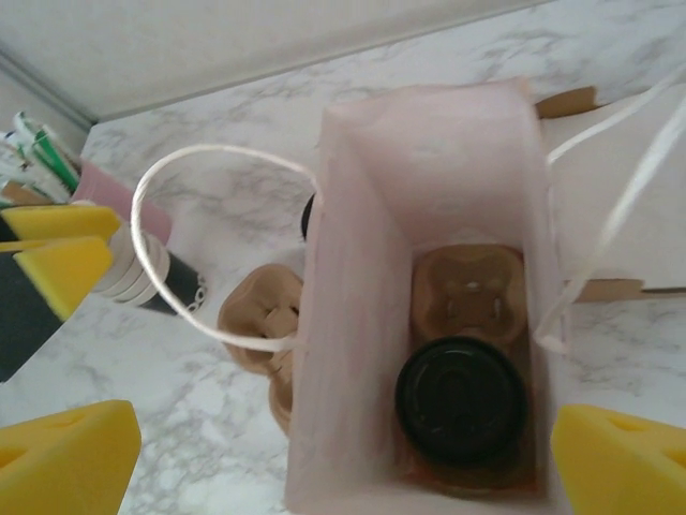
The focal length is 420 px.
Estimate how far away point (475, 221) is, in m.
0.371
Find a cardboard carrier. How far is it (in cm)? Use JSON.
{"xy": [467, 284], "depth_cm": 44.1}
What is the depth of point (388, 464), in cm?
31.7
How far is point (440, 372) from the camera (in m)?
0.291
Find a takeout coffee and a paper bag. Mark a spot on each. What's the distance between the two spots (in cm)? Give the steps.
Takeout coffee: pixel (462, 400), depth: about 27.7 cm
Paper bag: pixel (355, 322), depth: about 27.2 cm
Difference across the image: about 8.8 cm
Depth difference = 27.7 - 27.2 = 0.5 cm
Distance = sqrt(difference across the image^2 + depth difference^2) = sqrt(8.8^2 + 0.5^2) = 8.8 cm
